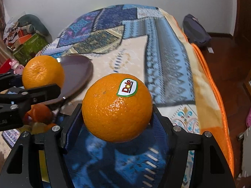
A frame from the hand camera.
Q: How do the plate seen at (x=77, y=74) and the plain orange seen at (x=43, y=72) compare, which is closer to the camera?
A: plain orange
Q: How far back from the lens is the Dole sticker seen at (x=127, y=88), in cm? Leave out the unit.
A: 9
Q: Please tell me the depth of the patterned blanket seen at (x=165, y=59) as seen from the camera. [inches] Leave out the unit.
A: 8
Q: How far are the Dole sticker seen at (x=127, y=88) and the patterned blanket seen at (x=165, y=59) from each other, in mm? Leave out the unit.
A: 142
